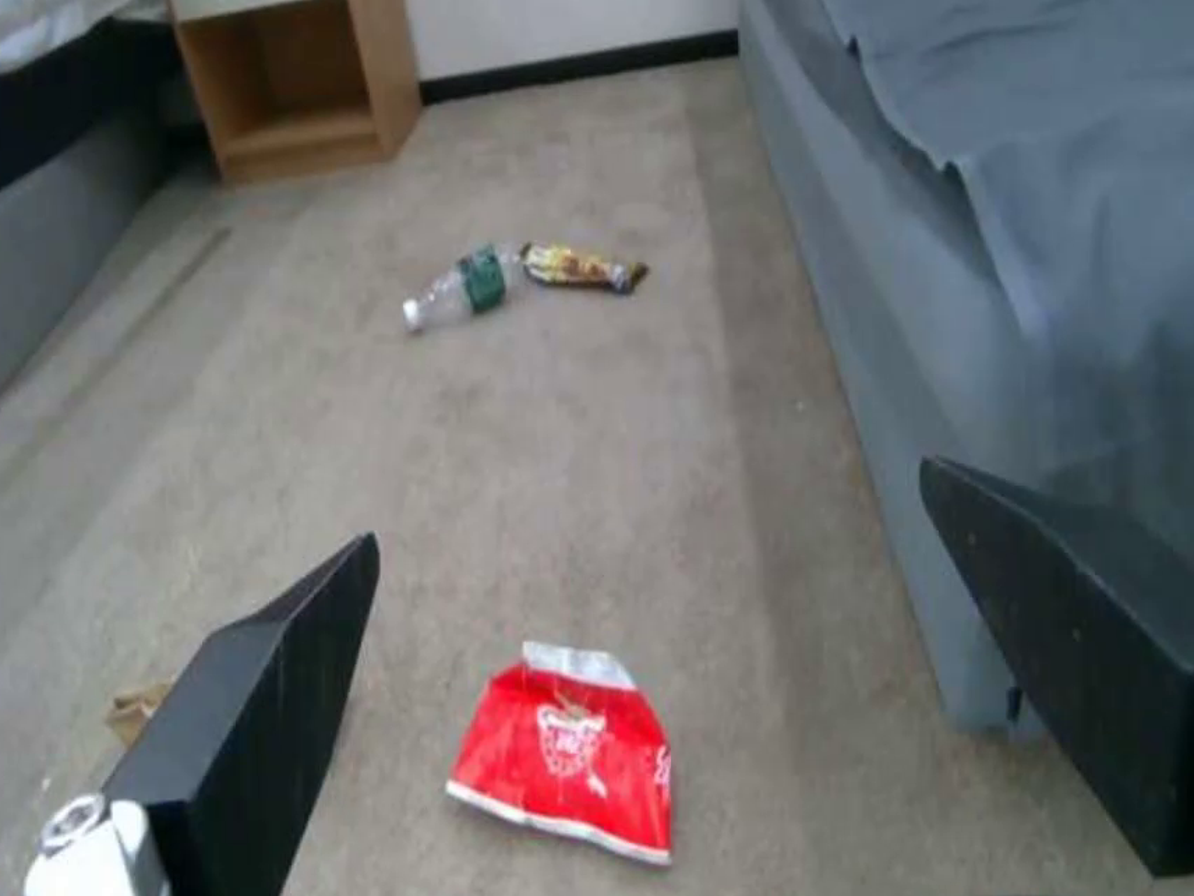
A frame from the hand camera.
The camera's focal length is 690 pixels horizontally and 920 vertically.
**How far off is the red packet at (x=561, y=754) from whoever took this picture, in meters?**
Estimated at 0.490 meters.

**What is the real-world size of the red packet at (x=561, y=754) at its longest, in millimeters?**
That's around 150 millimeters.

